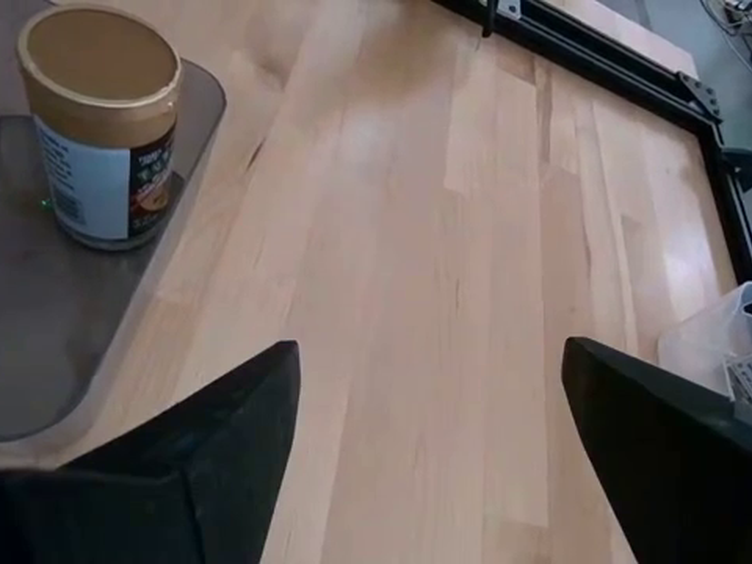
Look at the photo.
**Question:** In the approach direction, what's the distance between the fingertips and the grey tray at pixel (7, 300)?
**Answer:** 5.4 inches

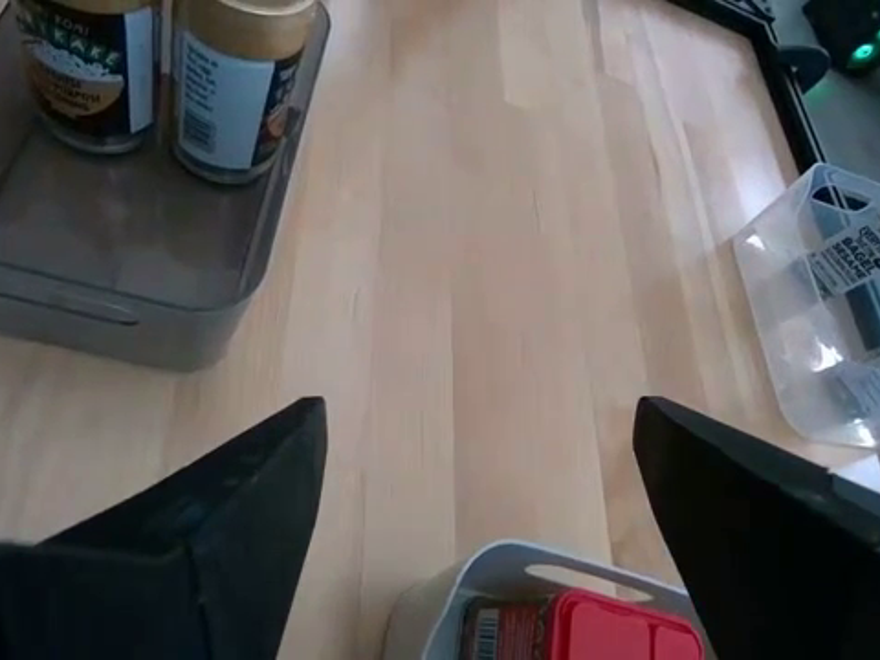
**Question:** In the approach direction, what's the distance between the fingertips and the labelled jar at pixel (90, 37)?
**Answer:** 6.9 inches

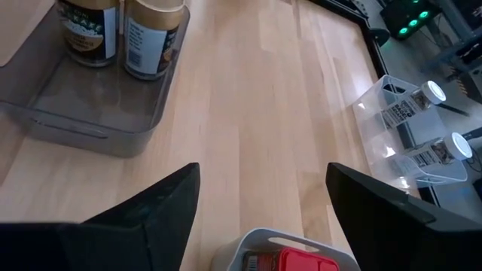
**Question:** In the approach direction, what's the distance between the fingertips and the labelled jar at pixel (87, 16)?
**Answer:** 6.6 inches

